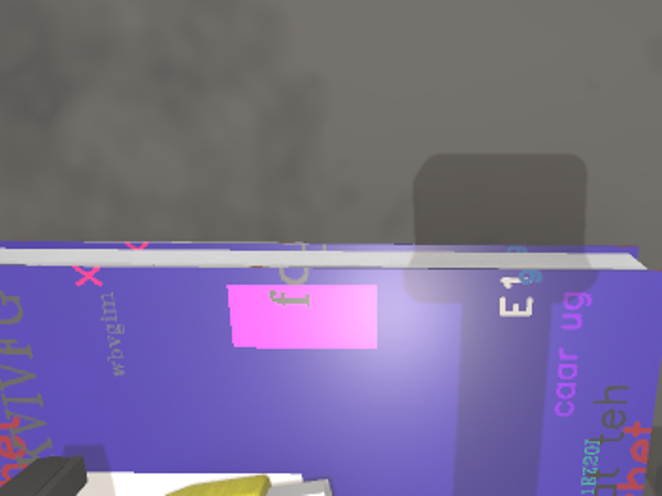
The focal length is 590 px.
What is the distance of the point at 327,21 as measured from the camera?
0.116 meters

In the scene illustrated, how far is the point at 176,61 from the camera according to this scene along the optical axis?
0.402 ft

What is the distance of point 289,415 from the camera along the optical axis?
115 millimetres

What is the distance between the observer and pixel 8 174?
0.134 meters

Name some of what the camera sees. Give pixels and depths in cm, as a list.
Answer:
- book [289,383]: 11.4 cm

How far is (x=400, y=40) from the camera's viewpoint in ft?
0.374
